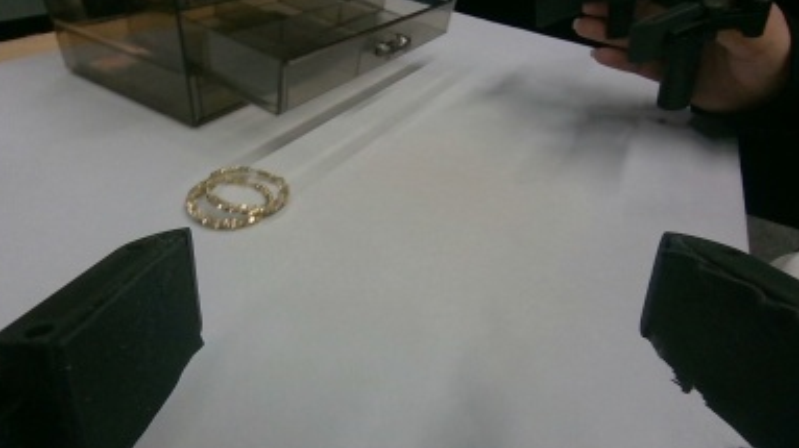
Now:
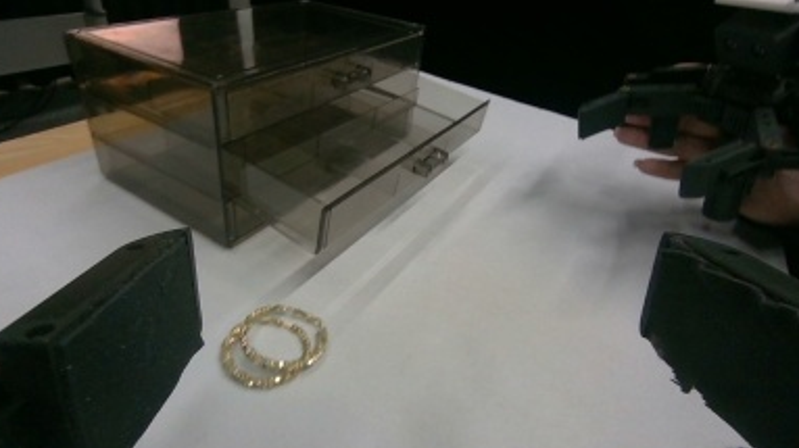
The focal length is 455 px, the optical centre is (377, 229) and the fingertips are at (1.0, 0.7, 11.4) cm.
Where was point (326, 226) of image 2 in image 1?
[284, 81]
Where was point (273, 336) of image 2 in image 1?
[237, 193]
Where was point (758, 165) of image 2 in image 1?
[701, 25]
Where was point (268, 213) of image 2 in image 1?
[235, 92]
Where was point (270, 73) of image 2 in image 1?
out of view
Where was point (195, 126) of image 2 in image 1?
out of view
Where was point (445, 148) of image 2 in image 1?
[408, 35]
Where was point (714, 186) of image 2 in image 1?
[661, 48]
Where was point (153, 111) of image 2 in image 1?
out of view
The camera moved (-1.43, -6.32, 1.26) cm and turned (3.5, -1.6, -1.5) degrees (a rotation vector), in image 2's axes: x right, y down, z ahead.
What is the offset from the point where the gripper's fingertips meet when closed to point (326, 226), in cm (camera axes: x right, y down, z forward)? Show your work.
Same point in image 1: (284, 81)
Lens distortion: small
Corrected for the turn = (284, 81) rotated by (-3.5, 1.6, 1.5) degrees = (302, 110)
Parallax in y = 110 − 226 = -116 px
Pixels from centre = 110 − 229 = -119 px
Depth = (focal length × move down − pixels from centre × move ahead) ÷ parallax = (455 × (-6.32) − (-119) × 1.26) ÷ (-116) = (-2875.6 − (-149.94)) ÷ (-116) = -2725.66 ÷ (-116) = 23.5 cm
Right of the camera = (x − centre x) × depth ÷ focal length = (326 − 377) × 23.5 ÷ 455 = -2.6 cm
Down from the camera = (y − centre y) × depth ÷ focal length = (226 − 229) × 23.5 ÷ 455 = -0.2 cm
Offset = (right, down, depth) − fingertips = (-2.6, -0.2, 23.5) − (1.0, 0.7, 11.4) = (-3.6, -0.9, 12.1) cm
Between the fingers? no
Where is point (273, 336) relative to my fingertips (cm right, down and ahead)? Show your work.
Same point in image 1: (237, 193)
Lens distortion: small
Corrected for the turn = (237, 193) rotated by (-3.5, 1.6, 1.5) degrees = (252, 218)
Parallax in y = 218 − 336 = -118 px
Pixels from centre = 218 − 229 = -11 px
Depth = (focal length × move down − pixels from centre × move ahead) ÷ parallax = (455 × (-6.32) − (-11) × 1.26) ÷ (-118) = (-2875.6 − (-13.86)) ÷ (-118) = -2861.74 ÷ (-118) = 24.3 cm
Right of the camera = (x − centre x) × depth ÷ focal length = (273 − 377) × 24.3 ÷ 455 = -5.6 cm
Down from the camera = (y − centre y) × depth ÷ focal length = (336 − 229) × 24.3 ÷ 455 = 5.7 cm
Offset = (right, down, depth) − fingertips = (-5.6, 5.7, 24.3) − (1.0, 0.7, 11.4) = (-6.6, 5.0, 12.9) cm
Between the fingers? no
